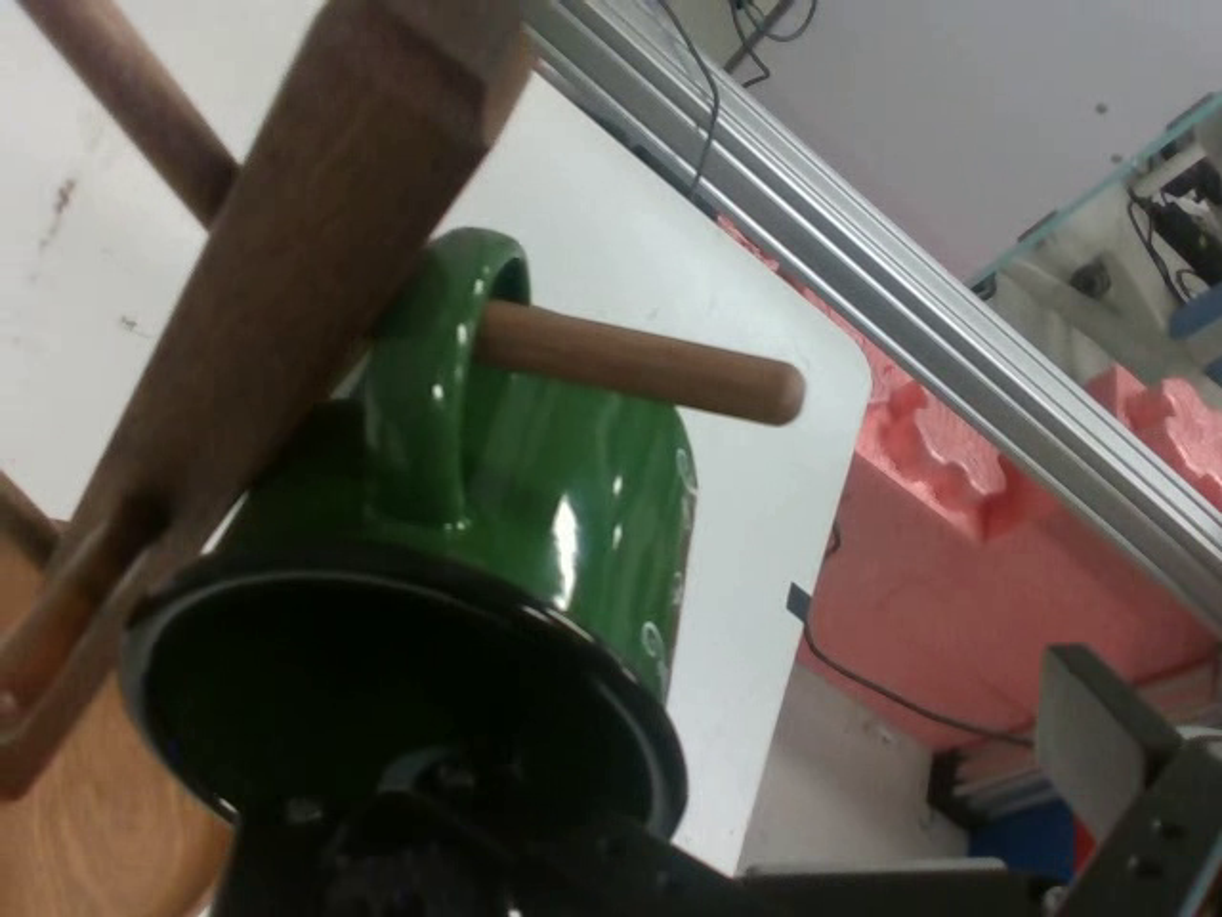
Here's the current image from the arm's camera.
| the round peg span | 0.05 m |
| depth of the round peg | 0.16 m |
